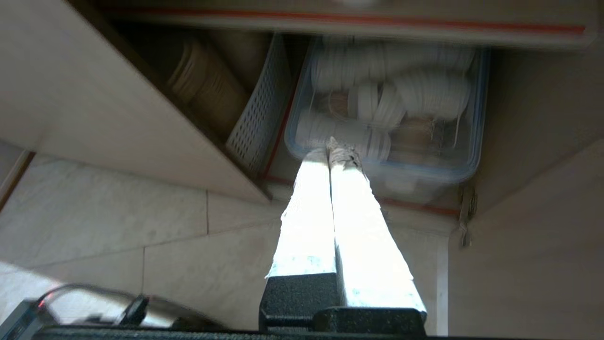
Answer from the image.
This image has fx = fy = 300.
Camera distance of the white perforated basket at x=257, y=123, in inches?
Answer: About 25.5 inches
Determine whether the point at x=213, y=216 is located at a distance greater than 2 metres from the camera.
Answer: No
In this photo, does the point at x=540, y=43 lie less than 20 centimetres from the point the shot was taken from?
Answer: No
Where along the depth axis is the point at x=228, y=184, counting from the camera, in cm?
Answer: About 66.3 centimetres
